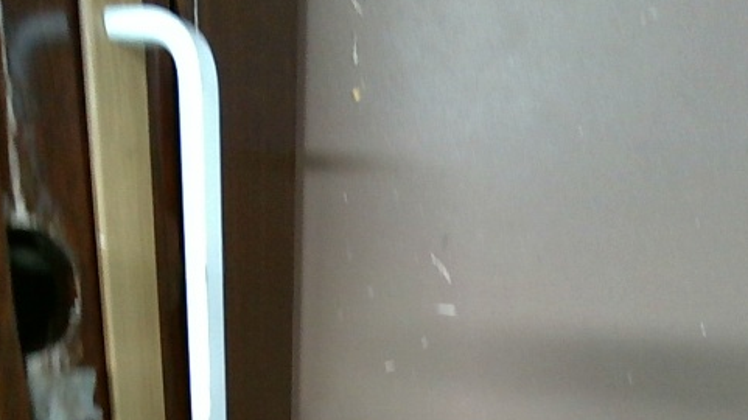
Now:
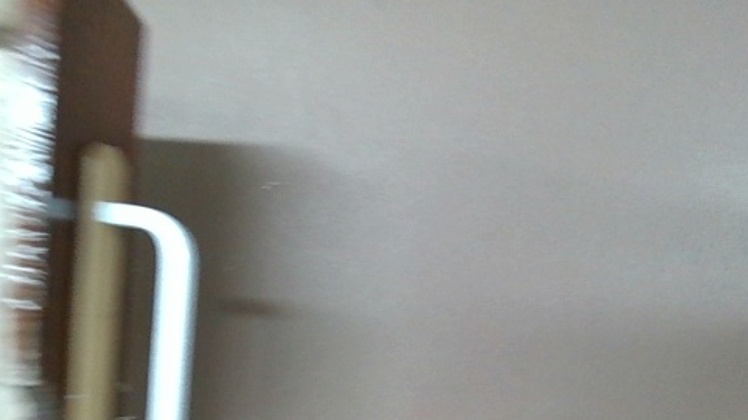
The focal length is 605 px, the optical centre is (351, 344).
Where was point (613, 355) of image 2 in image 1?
out of view
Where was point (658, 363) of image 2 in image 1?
out of view
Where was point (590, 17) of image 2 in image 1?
out of view
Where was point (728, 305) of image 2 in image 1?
out of view
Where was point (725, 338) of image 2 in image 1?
out of view
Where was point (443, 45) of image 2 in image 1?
out of view
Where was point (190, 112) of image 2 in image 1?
out of view
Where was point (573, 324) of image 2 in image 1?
out of view
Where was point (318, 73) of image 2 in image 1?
out of view
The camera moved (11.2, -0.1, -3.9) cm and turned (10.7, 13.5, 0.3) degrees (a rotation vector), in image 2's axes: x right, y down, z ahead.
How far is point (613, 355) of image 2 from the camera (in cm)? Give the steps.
Match in image 1: out of view, so can't triangulate
Depth: about 35.5 cm
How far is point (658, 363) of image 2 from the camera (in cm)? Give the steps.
Match in image 1: out of view, so can't triangulate
Depth: about 35.3 cm
